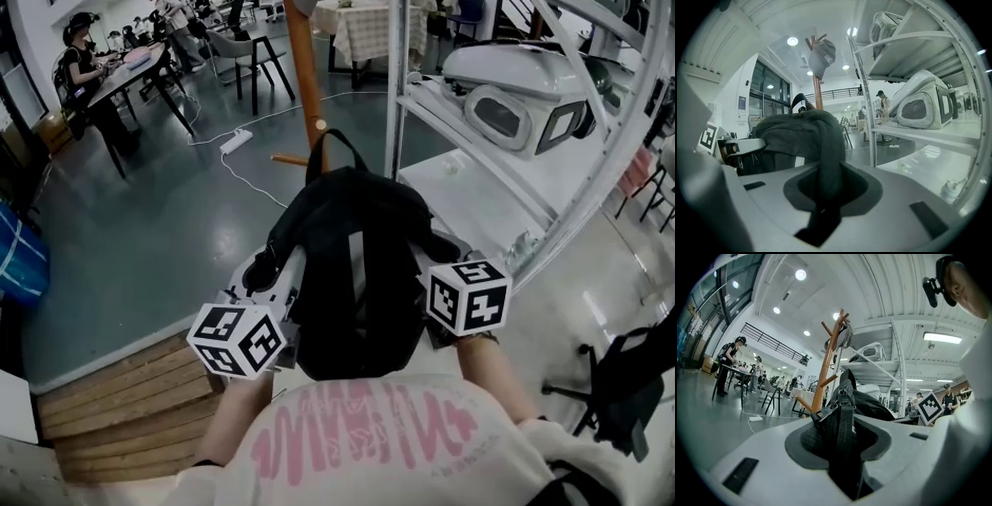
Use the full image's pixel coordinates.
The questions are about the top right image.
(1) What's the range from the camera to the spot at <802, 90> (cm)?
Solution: That's 553.2 centimeters.
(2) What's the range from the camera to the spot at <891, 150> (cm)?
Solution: That's 140.2 centimeters.
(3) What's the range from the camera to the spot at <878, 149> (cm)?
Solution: That's 163.1 centimeters.
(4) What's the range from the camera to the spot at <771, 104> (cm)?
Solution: That's 350.5 centimeters.
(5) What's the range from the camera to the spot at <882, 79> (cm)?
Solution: That's 50.4 centimeters.
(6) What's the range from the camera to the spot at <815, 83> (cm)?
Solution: That's 31.8 centimeters.
